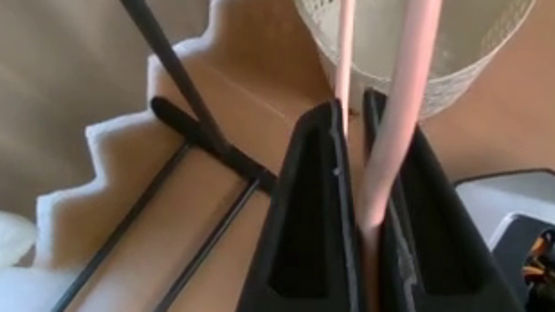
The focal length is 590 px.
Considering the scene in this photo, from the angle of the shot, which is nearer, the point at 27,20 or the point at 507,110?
the point at 27,20

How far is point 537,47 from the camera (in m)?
1.244

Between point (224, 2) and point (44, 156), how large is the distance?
56.1cm

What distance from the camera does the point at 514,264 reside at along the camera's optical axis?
3.050 feet

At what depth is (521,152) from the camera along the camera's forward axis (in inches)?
46.41

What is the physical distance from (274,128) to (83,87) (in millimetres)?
386

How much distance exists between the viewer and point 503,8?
41.48 inches

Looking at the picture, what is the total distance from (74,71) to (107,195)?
1.074 ft

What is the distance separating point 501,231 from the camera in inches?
36.51

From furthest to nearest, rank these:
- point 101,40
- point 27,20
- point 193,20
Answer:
1. point 193,20
2. point 101,40
3. point 27,20

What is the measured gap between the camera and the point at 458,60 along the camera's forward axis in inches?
47.22

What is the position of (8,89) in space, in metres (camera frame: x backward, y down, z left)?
(-0.932, -0.104, 0.415)

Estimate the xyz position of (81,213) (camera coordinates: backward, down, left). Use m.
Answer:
(-1.247, 0.119, 0.403)

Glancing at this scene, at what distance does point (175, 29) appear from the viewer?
3.912 ft

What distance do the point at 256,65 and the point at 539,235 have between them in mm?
675

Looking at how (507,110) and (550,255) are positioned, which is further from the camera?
(507,110)

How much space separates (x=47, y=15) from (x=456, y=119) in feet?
2.619

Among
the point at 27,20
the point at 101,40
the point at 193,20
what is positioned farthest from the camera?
the point at 193,20

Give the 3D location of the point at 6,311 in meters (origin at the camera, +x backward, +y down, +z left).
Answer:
(-1.196, 0.306, 0.533)

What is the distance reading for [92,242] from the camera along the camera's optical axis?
1.224 metres

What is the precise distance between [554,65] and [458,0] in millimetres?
254

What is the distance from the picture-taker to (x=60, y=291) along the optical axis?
1199 mm

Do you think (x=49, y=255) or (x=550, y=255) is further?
(x=49, y=255)
